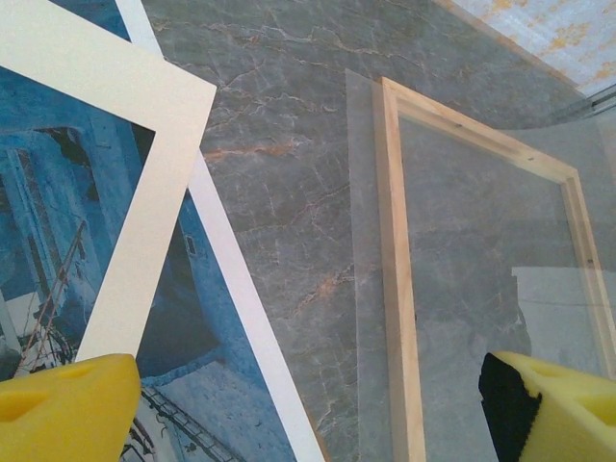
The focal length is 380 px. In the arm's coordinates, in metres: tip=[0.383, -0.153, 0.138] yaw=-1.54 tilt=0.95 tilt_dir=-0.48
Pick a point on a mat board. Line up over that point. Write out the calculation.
Mat board: at (144, 106)
Going straight down, the gripper lands at: (176, 368)
Offset right in the image ≈ -0.035 m
Offset up in the image ≈ 0.144 m
Image right, in the arm's axes = (cos(yaw), sin(yaw)) = (cos(-1.54), sin(-1.54)) = (0.031, -1.000)
Image up, in the arm's axes = (-sin(yaw), cos(yaw)) = (1.000, 0.031)
Move = offset right × image right + offset up × image up = -0.035 × (0.031, -1.000) + 0.144 × (1.000, 0.031) = (0.143, 0.039) m
Target = tip + move = (0.383, -0.153) + (0.143, 0.039) = (0.526, -0.114) m
Length of the move = √(0.143² + 0.039²) = 0.148 m
Lined up to begin with (within 0.02 m)? 0.148 ≥ 0.02, so no
